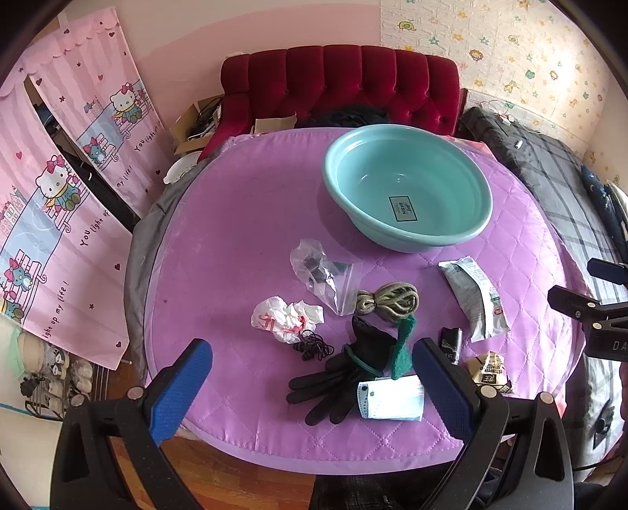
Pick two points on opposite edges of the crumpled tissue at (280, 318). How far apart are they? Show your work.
Physical size ≈ 8.0 cm
Edges: (253, 310), (315, 328)
Apparent size = √((315 − 253)² + (328 − 310)²) = 65 px
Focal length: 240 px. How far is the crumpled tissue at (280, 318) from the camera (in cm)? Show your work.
Depth = focal length × physical size ÷ apparent size = 240 × 8.0 ÷ 65 = 29.5 cm
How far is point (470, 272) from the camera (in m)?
0.30
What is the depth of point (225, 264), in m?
0.38
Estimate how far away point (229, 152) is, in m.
0.51
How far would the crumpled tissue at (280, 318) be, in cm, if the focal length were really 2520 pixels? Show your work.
Depth = focal length × physical size ÷ apparent size = 2520 × 8.0 ÷ 65 = 310.2 cm
